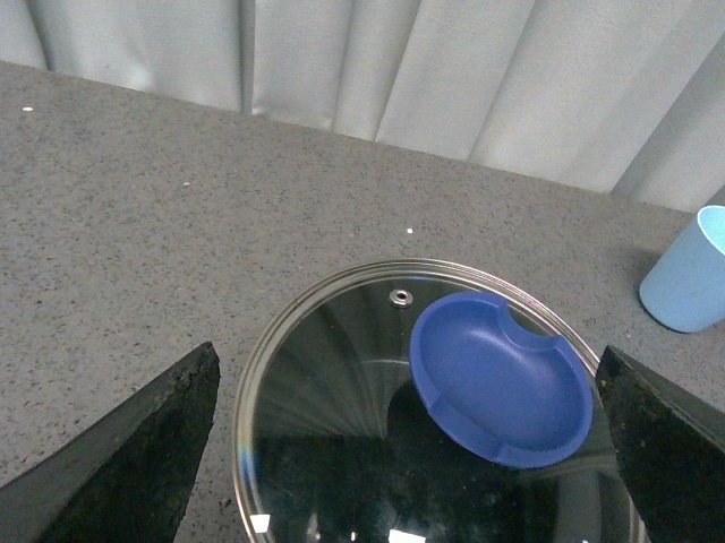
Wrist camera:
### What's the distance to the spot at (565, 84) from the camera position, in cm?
39.6 centimeters

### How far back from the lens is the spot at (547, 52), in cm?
38.2 centimeters

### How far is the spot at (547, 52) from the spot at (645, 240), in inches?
8.1 inches

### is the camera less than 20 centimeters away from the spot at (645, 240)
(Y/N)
N

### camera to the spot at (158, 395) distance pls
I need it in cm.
8.0 centimeters

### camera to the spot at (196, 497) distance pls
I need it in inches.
8.6 inches

